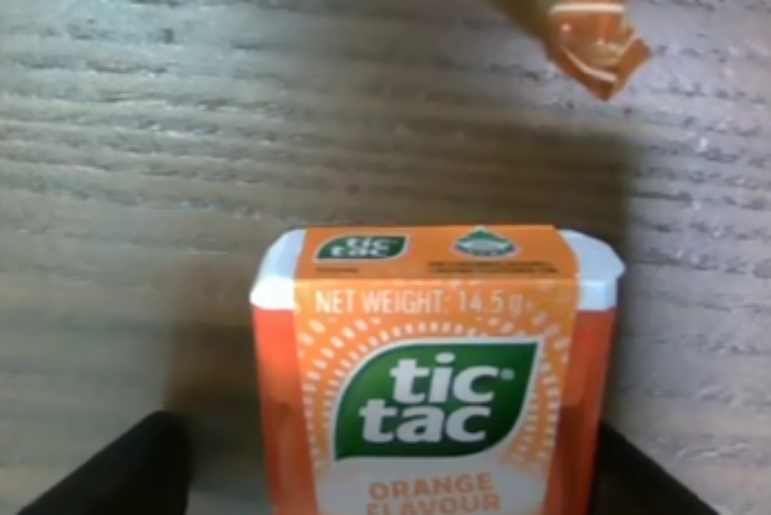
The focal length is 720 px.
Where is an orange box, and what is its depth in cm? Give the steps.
Location: (433, 328)
Edges: (261, 410), (600, 410)
Apparent span = 600 − 261 = 339 px
True span ≈ 3.5 cm
Distance = focal length × true span / apparent span = 720 × 3.5 / 339 = 7.4 cm
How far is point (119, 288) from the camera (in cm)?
8.7
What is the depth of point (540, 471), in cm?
7.5
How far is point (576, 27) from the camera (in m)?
0.073
